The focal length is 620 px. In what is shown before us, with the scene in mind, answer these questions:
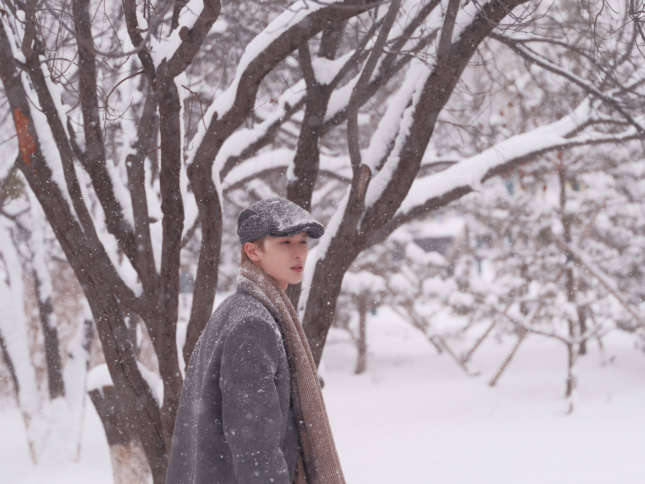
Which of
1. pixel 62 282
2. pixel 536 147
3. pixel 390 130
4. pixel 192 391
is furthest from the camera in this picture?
pixel 62 282

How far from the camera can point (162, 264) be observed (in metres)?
3.06

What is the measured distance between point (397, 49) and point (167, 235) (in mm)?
1702

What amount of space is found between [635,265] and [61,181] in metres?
9.19

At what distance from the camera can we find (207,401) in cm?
178

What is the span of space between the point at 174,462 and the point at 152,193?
3146 millimetres

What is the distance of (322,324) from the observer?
336 cm

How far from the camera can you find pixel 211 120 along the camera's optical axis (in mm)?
3116

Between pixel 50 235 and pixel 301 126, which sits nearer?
pixel 301 126

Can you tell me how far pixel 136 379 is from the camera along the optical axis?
330 cm

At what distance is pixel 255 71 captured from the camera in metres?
2.95

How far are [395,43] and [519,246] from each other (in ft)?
22.6

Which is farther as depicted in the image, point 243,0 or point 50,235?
point 50,235

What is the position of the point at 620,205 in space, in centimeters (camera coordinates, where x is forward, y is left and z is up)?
(1030, -497, 60)

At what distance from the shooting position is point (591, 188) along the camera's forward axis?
1012 centimetres

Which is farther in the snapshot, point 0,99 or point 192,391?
point 0,99

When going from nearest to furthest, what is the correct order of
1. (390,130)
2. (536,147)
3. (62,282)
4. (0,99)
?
1. (390,130)
2. (536,147)
3. (0,99)
4. (62,282)

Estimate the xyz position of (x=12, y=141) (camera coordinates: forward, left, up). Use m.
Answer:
(7.46, 3.75, 1.21)

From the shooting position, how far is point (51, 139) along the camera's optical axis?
322 centimetres

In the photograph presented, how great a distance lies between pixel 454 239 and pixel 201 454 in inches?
465

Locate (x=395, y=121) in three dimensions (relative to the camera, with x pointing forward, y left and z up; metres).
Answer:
(3.45, -0.41, 0.67)

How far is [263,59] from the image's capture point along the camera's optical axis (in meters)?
2.94

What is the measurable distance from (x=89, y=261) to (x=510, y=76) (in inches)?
365
